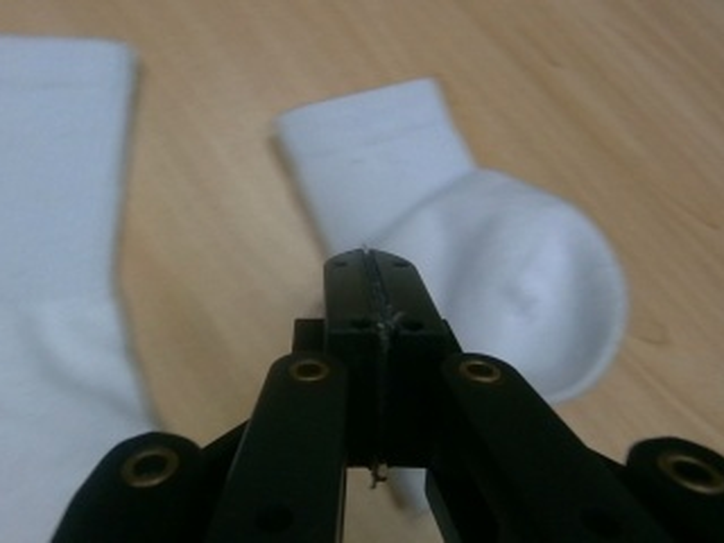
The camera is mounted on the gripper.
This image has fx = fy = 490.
farther of point (403, 349) and point (528, 277)	Point (528, 277)
3D dist point (598, 69) to point (641, 245)	9.3 cm
straight-line distance point (313, 145) to point (403, 349)	11.7 cm
point-to-point distance point (645, 82)–point (528, 277)	16.2 cm
point (641, 245) depth value	21.3 cm
depth to point (485, 170)	18.6 cm
